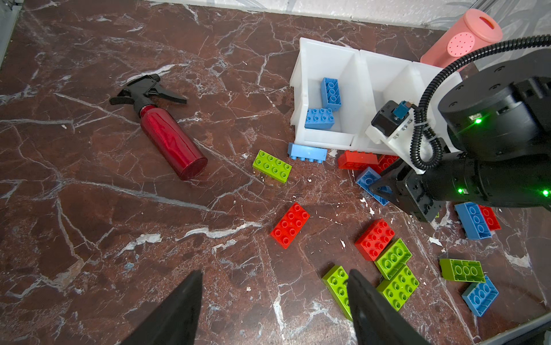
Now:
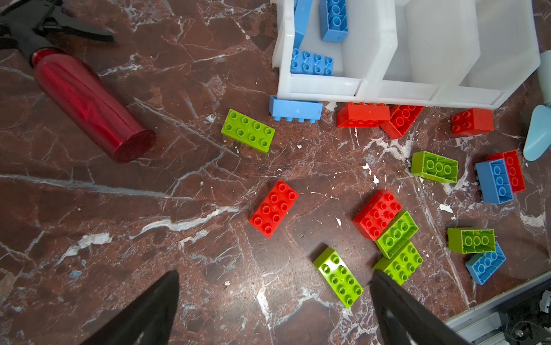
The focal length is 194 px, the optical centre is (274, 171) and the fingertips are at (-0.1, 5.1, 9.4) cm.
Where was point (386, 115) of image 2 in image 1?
[374, 161]
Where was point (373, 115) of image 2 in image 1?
[364, 160]
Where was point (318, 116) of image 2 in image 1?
[323, 158]
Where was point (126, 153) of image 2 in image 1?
[186, 174]
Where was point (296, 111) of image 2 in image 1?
[307, 153]
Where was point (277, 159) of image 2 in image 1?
[293, 188]
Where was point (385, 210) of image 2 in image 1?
[381, 234]
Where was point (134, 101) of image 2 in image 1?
[194, 140]
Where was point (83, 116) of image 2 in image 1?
[166, 145]
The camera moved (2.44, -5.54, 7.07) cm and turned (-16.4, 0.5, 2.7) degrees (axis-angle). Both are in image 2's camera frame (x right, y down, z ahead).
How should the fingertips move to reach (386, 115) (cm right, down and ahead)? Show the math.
In image 1: (374, 161)
Lens distortion: small, but non-square pixels can throw off triangulation
Depth ≈ 26.6 cm
Right of the camera ≈ 15.4 cm
Down from the camera ≈ -7.2 cm
Offset = (right, down, depth) - fingertips = (15.4, -7.2, 26.6) - (-0.1, 5.1, 9.4) = (15.5, -12.3, 17.2) cm
If I closed now, would that point be between the fingertips? no
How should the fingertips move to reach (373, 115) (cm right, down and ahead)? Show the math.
In image 1: (364, 160)
Lens distortion: small, but non-square pixels can throw off triangulation
Depth ≈ 26.3 cm
Right of the camera ≈ 13.5 cm
Down from the camera ≈ -7.1 cm
Offset = (right, down, depth) - fingertips = (13.5, -7.1, 26.3) - (-0.1, 5.1, 9.4) = (13.6, -12.2, 16.9) cm
If I closed now, would that point be between the fingertips? no
